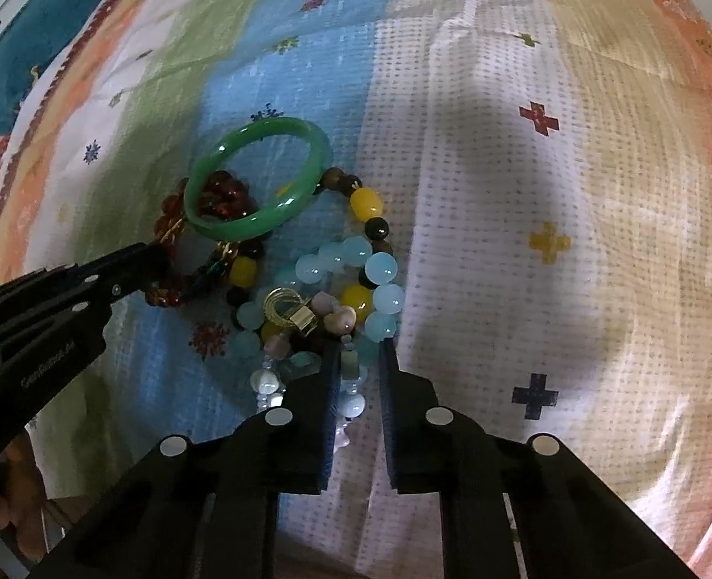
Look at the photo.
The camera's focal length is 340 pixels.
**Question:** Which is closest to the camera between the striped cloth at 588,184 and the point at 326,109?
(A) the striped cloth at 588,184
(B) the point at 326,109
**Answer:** (A) the striped cloth at 588,184

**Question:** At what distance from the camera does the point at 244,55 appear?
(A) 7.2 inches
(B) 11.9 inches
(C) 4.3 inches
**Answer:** (A) 7.2 inches

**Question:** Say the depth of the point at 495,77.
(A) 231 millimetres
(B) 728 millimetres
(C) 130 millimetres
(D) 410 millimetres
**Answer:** (C) 130 millimetres

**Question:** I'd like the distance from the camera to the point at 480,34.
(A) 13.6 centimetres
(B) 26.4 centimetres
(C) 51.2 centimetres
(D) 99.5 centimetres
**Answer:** (A) 13.6 centimetres

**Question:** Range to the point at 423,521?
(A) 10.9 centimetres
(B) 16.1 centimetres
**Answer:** (A) 10.9 centimetres

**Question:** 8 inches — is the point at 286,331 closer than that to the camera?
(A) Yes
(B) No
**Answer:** (A) Yes

